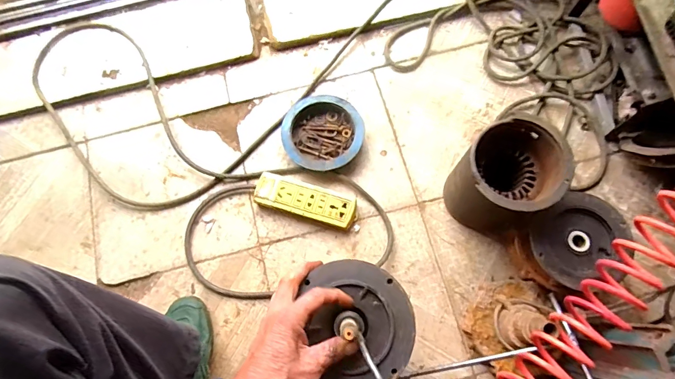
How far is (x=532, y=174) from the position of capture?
2.025 feet

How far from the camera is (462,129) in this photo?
0.798 m

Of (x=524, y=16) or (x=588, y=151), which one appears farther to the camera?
(x=524, y=16)

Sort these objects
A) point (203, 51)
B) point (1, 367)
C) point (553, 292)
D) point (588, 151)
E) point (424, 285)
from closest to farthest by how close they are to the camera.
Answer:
point (1, 367)
point (553, 292)
point (424, 285)
point (588, 151)
point (203, 51)

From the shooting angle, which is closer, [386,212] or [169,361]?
[169,361]

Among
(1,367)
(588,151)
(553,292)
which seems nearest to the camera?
(1,367)

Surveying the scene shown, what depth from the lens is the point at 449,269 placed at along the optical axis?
710mm

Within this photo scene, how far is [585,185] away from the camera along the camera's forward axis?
2.444ft

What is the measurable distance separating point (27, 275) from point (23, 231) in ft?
2.078

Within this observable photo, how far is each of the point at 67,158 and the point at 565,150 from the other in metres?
0.917

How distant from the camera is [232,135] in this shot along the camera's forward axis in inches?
32.07

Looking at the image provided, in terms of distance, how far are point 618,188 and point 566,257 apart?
266mm

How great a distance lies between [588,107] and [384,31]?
0.446 m

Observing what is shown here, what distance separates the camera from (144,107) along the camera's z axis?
83.2cm

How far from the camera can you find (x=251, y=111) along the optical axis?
0.825 m

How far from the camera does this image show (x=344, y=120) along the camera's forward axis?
0.797m

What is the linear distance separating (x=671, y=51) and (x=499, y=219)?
34.6 cm

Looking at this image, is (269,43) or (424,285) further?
(269,43)

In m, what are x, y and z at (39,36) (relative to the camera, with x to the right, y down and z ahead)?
(-0.656, -0.335, 0.865)

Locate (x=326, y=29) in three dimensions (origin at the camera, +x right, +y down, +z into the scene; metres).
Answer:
(-0.024, -0.354, 0.875)

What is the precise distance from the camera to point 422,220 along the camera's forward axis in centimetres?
73.8

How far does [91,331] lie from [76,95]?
2.267 ft

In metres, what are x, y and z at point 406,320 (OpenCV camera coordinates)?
(0.078, 0.149, 0.448)
